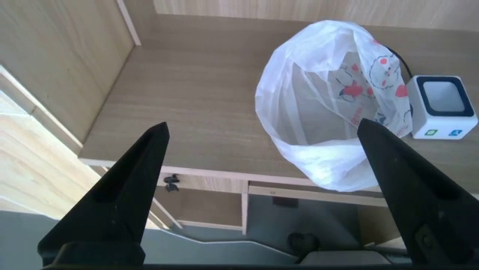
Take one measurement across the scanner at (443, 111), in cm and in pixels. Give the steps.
Real size ~ 12.3 cm
Edges: (443, 76), (443, 139)
Size in the image = 139 - 76 = 63 px
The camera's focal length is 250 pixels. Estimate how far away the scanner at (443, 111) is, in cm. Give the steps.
Depth = focal length * real size / size in the image = 250 * 12.3 / 63 = 48.8 cm
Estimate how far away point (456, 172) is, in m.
0.439
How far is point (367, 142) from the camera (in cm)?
12.0
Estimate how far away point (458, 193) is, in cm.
7.9
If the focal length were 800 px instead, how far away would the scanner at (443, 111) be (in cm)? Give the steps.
Depth = focal length * real size / size in the image = 800 * 12.3 / 63 = 156.2 cm
